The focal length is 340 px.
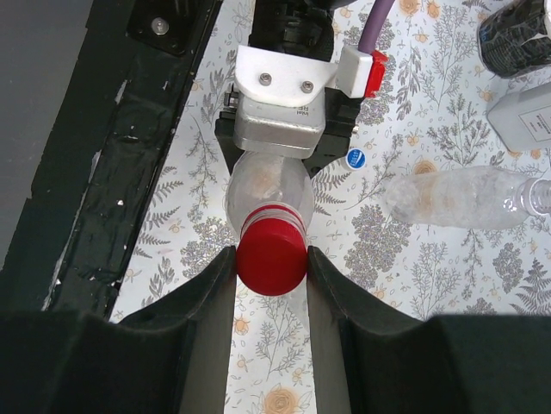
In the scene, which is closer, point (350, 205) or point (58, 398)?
point (58, 398)

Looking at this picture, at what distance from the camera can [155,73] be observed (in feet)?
1.322

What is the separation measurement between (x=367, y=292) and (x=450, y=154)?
0.464 metres

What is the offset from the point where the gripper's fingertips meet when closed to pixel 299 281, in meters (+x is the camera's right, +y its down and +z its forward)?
(0.011, 0.011, -0.006)

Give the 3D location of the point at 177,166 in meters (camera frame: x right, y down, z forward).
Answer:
(-0.118, -0.054, 0.407)

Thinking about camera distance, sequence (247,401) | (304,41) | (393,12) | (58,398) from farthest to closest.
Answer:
(393,12), (247,401), (304,41), (58,398)

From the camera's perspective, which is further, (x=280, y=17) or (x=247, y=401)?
(x=247, y=401)

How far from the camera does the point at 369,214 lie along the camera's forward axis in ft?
1.507

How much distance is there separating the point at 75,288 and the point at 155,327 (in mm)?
392

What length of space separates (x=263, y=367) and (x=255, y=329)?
0.168 feet

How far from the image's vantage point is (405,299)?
1.551 feet

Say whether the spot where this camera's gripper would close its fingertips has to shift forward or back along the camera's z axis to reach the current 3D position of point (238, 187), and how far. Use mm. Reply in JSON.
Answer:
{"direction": "forward", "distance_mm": 53}

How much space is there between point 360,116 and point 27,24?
40.6 centimetres

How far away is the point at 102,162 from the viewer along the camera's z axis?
1.283 ft

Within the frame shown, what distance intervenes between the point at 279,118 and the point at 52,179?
1.113 ft

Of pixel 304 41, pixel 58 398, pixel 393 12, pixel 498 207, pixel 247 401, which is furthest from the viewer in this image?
pixel 393 12

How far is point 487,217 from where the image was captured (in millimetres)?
314

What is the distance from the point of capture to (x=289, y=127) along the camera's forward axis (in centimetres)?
15.6

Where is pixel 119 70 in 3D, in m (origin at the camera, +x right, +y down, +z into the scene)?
(-0.184, -0.164, 0.393)

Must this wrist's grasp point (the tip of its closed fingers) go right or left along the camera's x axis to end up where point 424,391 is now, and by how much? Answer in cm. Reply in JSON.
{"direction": "right", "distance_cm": 1.9}

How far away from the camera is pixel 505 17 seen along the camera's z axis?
446 mm

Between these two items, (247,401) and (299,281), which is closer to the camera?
(299,281)

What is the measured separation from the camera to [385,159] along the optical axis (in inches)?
18.23

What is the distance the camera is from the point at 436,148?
47.9cm

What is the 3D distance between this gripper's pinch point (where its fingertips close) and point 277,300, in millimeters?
301

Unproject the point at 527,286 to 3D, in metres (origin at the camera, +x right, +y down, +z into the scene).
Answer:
(0.388, 0.117, 0.515)

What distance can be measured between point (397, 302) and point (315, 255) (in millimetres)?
389
